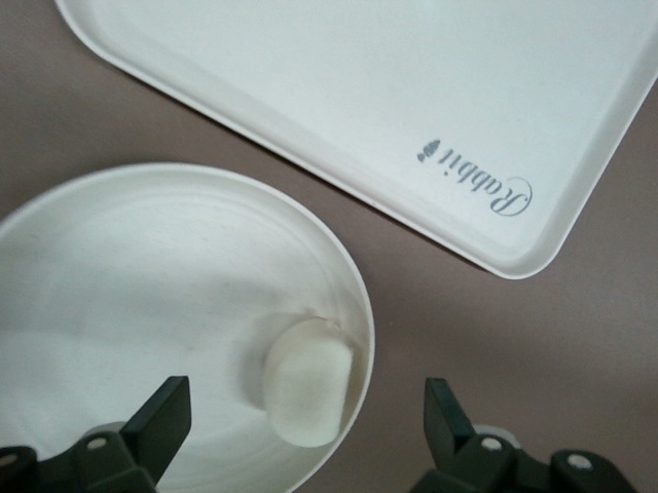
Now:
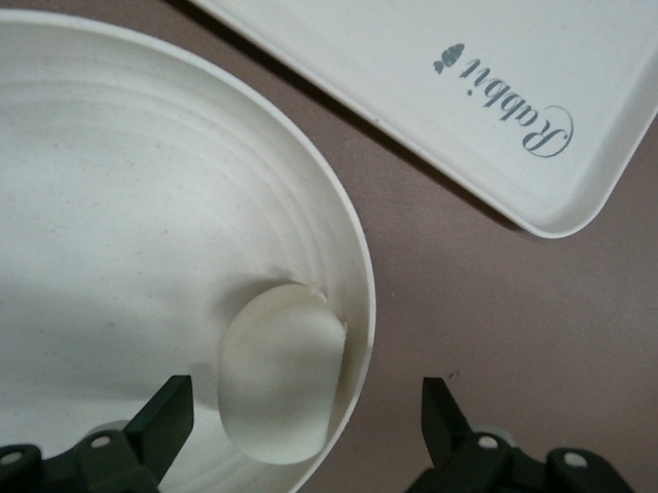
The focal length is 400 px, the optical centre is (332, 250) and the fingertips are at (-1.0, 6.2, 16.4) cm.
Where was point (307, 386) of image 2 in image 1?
[325, 392]
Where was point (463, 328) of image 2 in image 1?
[449, 348]
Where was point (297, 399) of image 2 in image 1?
[318, 400]
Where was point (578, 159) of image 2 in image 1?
[537, 215]
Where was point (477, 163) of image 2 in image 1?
[454, 224]
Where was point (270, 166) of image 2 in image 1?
[299, 238]
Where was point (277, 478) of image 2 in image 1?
[304, 459]
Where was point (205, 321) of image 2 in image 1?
[254, 345]
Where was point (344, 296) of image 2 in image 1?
[352, 326]
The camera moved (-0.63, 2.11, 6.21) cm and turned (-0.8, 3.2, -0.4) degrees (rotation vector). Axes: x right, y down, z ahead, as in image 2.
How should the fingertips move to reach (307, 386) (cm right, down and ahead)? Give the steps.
Same point in image 1: (325, 392)
Lens distortion: small
Without the rotation = (325, 392) rotated by (0.8, -3.2, 0.4) degrees = (302, 386)
Shift in x = 302 - 307 = -5 px, too small to triangulate
Estimated depth: about 14.7 cm
Right of the camera = (x - centre x) * depth / focal length = (307 - 332) * 14.7 / 400 = -0.9 cm
Down from the camera = (y - centre y) * depth / focal length = (386 - 250) * 14.7 / 400 = 5.0 cm
Offset = (right, down, depth) - fingertips = (-0.9, 5.0, 14.7) - (-1.0, 6.2, 16.4) = (0.1, -1.2, -1.7) cm
Would the fingertips close on that exact spot? maybe
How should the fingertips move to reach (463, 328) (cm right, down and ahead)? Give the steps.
Same point in image 1: (449, 348)
Lens distortion: small
Without the rotation = (449, 348) rotated by (0.8, -3.2, 0.4) degrees = (424, 341)
Shift in x = 424 - 463 = -39 px
Pixels from centre = 424 - 332 = 92 px
Depth = (focal length * move right - pixels from centre * move ahead) / shift = (400 * (-0.63) - 92 * 6.21) / (-39) = (-252 - 571.32) / (-39) = -823.32 / (-39) = 21.1 cm
Right of the camera = (x - centre x) * depth / focal length = (463 - 332) * 21.1 / 400 = 6.9 cm
Down from the camera = (y - centre y) * depth / focal length = (328 - 250) * 21.1 / 400 = 4.1 cm
Offset = (right, down, depth) - fingertips = (6.9, 4.1, 21.1) - (-1.0, 6.2, 16.4) = (7.9, -2.1, 4.7) cm
Would the fingertips close on that exact spot? no
